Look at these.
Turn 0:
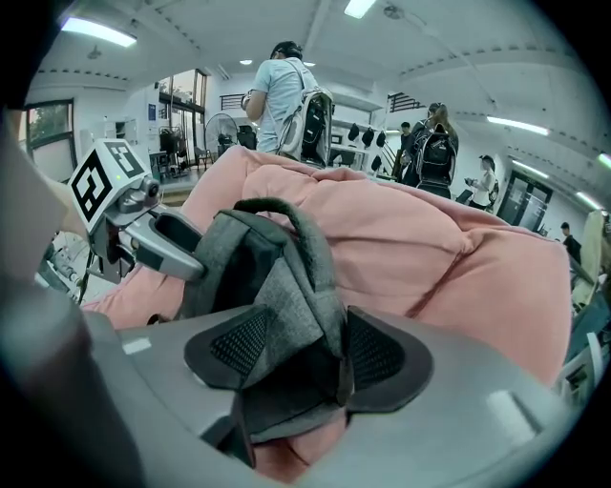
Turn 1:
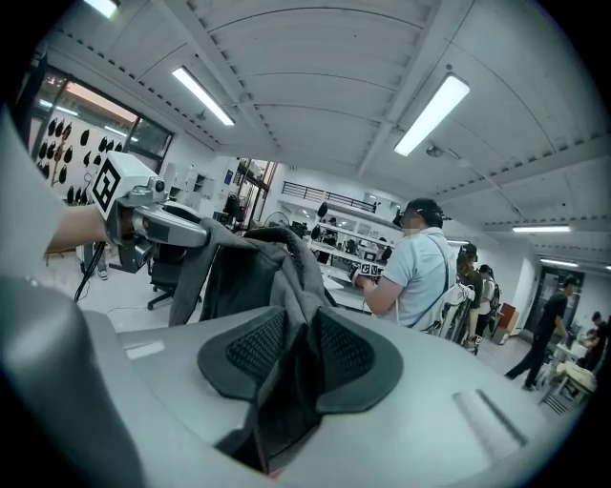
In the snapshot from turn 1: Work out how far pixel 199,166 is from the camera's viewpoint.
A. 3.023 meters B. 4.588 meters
A
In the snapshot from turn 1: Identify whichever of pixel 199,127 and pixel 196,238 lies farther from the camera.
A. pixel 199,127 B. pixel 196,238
A
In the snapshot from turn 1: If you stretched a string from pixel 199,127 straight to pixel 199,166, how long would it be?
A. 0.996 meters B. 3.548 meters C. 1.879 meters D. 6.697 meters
A
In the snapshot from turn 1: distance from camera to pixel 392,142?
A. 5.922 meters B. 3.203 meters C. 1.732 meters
C
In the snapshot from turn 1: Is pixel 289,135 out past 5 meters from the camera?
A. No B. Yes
A
